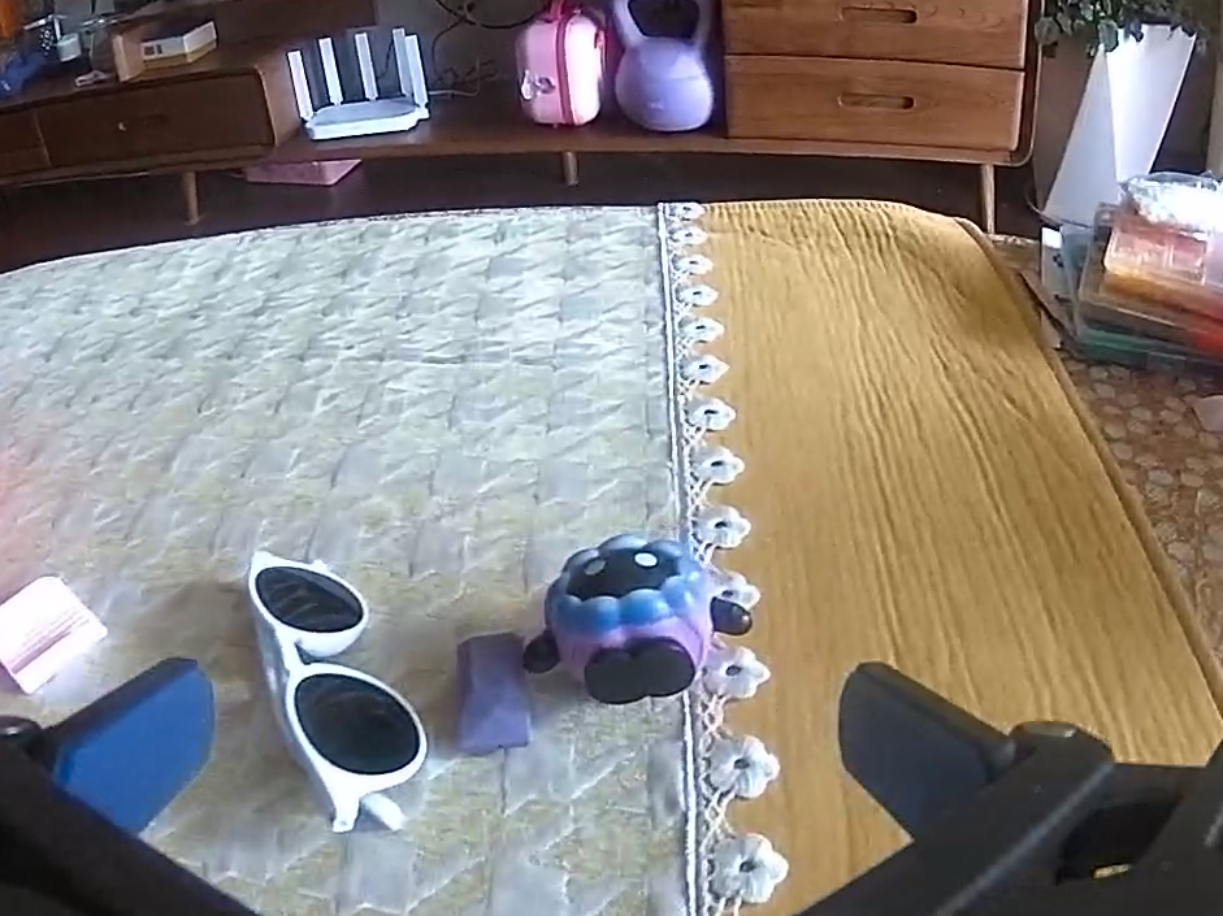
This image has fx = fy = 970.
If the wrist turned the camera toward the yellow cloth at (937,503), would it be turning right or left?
right

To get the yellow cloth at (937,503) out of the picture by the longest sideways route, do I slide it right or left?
left

